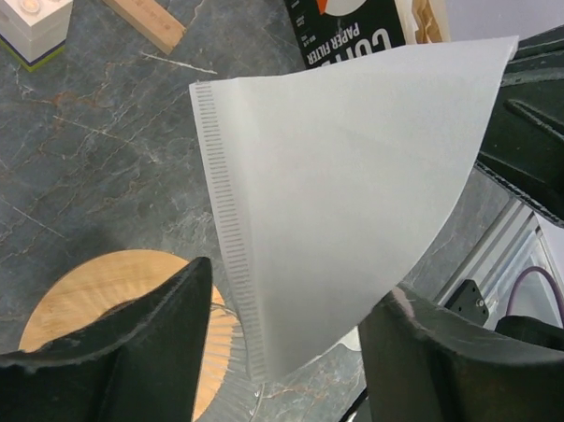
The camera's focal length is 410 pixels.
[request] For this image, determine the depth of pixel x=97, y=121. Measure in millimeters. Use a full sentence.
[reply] Pixel x=97, y=121 lies at roughly 320 mm from the camera.
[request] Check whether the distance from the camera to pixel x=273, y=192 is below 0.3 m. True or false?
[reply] True.
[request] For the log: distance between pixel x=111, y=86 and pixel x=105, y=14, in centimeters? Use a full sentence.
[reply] Going straight from pixel x=111, y=86 to pixel x=105, y=14 covers 5.9 cm.
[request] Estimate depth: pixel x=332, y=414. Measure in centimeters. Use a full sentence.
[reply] The depth of pixel x=332, y=414 is 42.6 cm.
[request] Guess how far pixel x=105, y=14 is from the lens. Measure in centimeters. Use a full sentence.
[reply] From where the picture was taken, pixel x=105, y=14 is about 32.8 cm away.
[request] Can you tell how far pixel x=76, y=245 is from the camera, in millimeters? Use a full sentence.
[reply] The distance between the lens and pixel x=76, y=245 is 307 mm.
